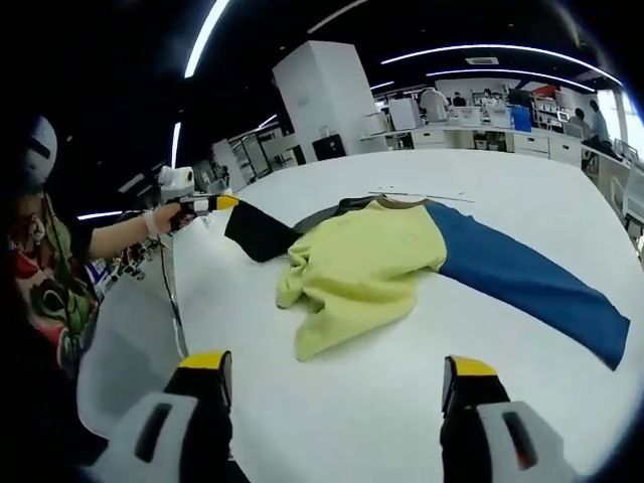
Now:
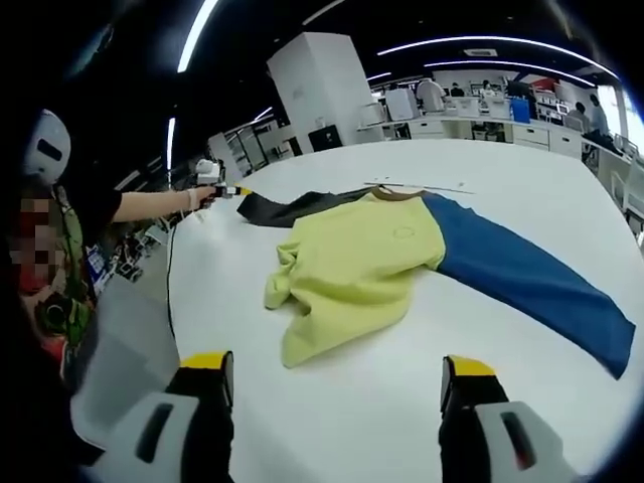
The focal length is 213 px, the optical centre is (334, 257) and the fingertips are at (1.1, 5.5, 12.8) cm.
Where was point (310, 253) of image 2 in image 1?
[321, 255]
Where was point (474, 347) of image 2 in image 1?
[475, 341]
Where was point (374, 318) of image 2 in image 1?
[382, 314]
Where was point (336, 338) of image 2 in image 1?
[347, 332]
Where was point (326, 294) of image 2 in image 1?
[336, 292]
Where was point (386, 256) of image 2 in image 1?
[392, 259]
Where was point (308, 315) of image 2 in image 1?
[320, 311]
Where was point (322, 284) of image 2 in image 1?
[332, 283]
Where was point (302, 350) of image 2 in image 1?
[314, 344]
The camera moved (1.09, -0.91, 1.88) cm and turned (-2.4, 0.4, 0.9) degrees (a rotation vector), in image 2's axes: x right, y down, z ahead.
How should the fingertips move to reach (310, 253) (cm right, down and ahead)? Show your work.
Same point in image 1: (321, 255)
Lens distortion: small
Corrected for the turn = (321, 255) rotated by (2.4, -0.4, -0.9) degrees = (319, 246)
Disparity in x = 319 - 310 = 9 px, too small to triangulate
Estimated depth: about 27.9 cm
Right of the camera = (x - centre x) * depth / focal length = (310 - 334) * 27.9 / 213 = -3.1 cm
Down from the camera = (y - centre y) * depth / focal length = (253 - 257) * 27.9 / 213 = -0.5 cm
Offset = (right, down, depth) - fingertips = (-3.1, -0.5, 27.9) - (1.1, 5.5, 12.8) = (-4.2, -6.0, 15.1) cm
Is that point where the fingertips would close? no
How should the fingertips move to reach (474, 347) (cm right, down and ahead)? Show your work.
Same point in image 1: (475, 341)
Lens distortion: too large to triangulate
Estimated depth: about 14.7 cm
Right of the camera: about 12.5 cm
Down from the camera: about 8.0 cm
Offset = (right, down, depth) - fingertips = (12.5, 8.0, 14.7) - (1.1, 5.5, 12.8) = (11.4, 2.5, 1.9) cm
Is that point where the fingertips would close? no
